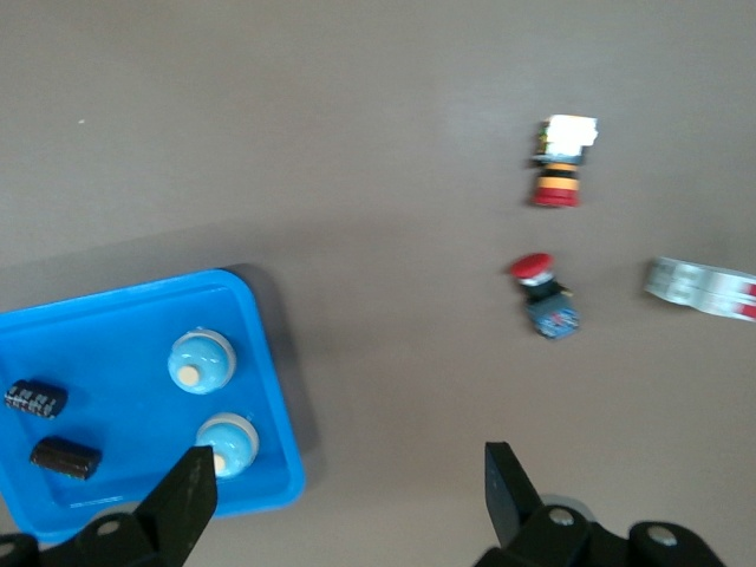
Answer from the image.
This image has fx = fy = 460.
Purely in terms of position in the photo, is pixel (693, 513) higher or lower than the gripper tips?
lower

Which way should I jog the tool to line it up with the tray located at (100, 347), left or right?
left

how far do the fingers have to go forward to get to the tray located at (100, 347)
0.314 metres

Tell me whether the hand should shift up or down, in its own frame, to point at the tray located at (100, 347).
down

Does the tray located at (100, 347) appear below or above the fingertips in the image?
above

